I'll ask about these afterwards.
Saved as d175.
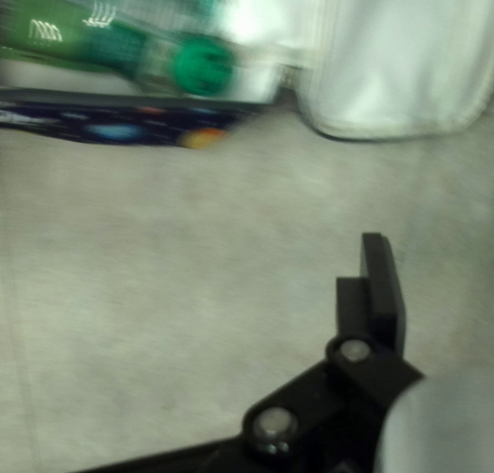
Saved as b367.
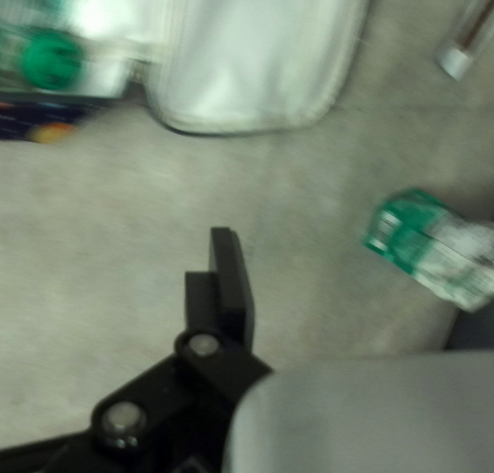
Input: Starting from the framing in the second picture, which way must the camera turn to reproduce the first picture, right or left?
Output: left
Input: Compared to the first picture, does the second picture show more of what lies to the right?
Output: yes
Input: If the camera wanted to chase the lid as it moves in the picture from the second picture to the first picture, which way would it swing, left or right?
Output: right
